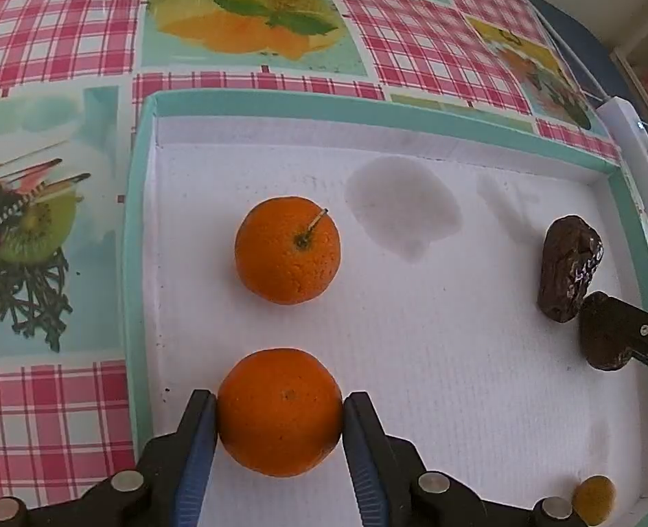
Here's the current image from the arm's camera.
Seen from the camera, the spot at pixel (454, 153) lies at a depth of 20 cm.
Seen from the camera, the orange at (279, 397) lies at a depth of 11 cm.
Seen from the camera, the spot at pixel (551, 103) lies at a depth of 27 cm.
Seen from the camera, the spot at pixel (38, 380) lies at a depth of 11 cm.
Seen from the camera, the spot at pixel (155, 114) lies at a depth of 14 cm.
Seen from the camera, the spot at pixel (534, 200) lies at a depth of 23 cm.
